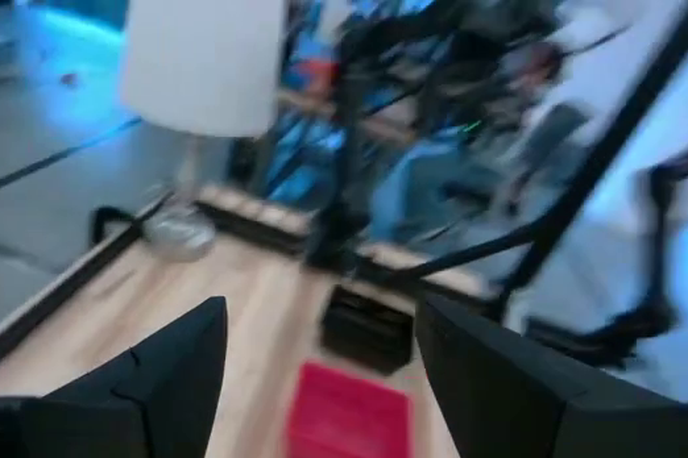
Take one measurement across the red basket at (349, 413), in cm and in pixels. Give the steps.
Actual span ≈ 15.6 cm
Edge pixels: (292, 410), (410, 439)
Apparent span = sqrt((410 - 292)^2 + (439 - 410)^2) = 122 px
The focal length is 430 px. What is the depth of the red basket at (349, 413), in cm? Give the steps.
Distance = focal length * actual span / apparent span = 430 * 15.6 / 122 = 55.0 cm
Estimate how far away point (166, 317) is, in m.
0.677
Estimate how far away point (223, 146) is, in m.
3.406
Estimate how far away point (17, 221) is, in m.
2.215
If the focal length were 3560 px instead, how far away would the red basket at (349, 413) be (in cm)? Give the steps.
Distance = focal length * actual span / apparent span = 3560 * 15.6 / 122 = 455.2 cm
